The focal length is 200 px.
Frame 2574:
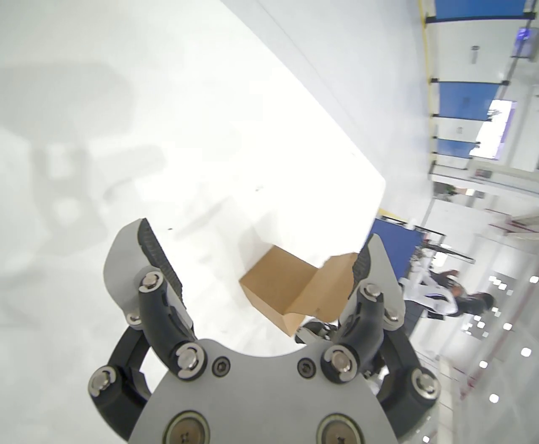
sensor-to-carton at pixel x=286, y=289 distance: 26.1 cm
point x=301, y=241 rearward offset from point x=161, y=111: 23.8 cm
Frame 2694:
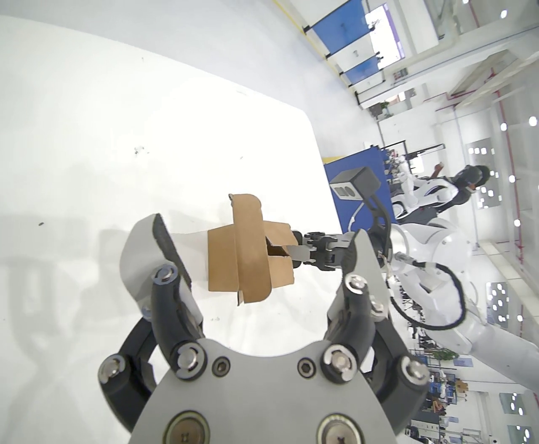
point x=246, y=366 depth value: 5.9 cm
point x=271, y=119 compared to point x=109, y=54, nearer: point x=109, y=54
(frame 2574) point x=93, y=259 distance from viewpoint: 14.3 cm
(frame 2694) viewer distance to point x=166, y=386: 5.4 cm
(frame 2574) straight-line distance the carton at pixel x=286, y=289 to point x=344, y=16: 187.0 cm
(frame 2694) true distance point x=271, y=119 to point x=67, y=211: 42.5 cm
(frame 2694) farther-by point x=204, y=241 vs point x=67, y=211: 10.6 cm
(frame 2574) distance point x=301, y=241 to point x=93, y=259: 30.9 cm
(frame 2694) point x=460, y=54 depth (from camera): 376.4 cm
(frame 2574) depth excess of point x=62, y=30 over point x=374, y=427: 4.1 cm
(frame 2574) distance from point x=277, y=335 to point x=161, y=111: 47.3 cm
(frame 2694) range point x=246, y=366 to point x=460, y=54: 681.6 cm
